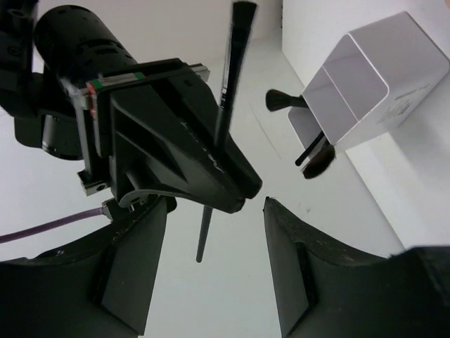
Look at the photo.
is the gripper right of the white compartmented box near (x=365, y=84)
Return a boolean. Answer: false
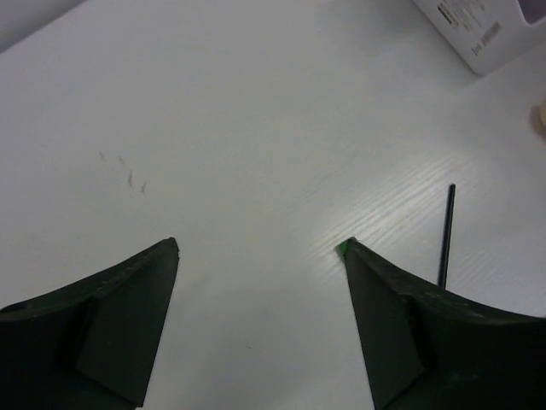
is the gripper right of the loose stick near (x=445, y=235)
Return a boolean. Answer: false
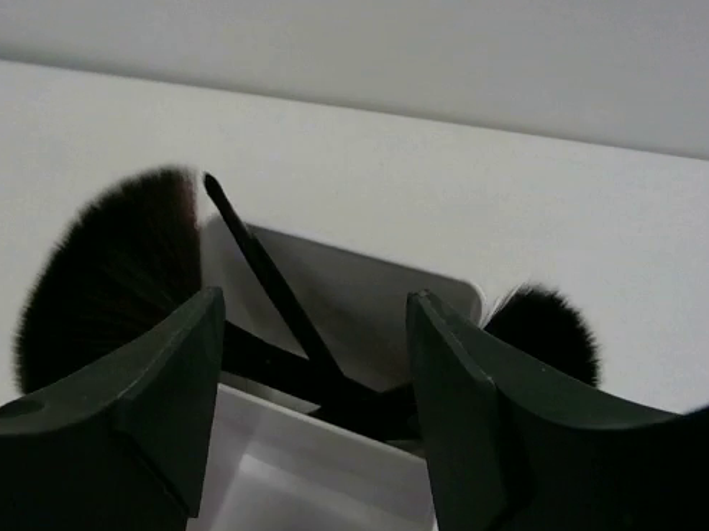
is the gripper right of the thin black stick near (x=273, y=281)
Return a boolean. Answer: true
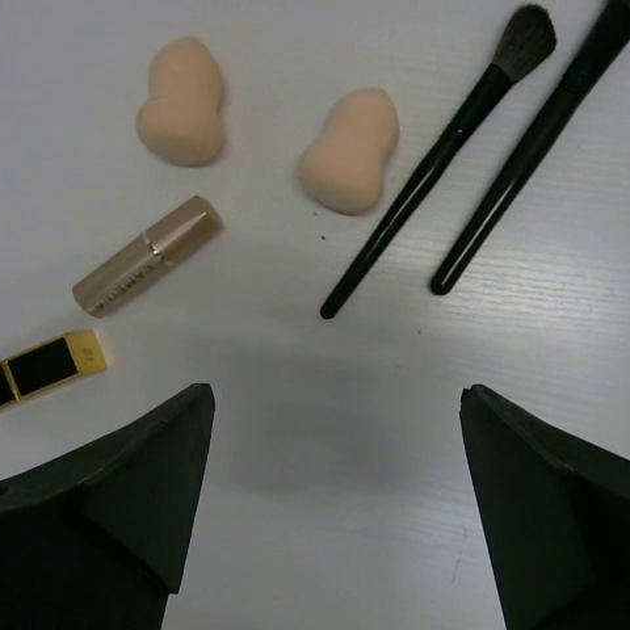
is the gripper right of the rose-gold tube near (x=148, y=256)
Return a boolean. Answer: true
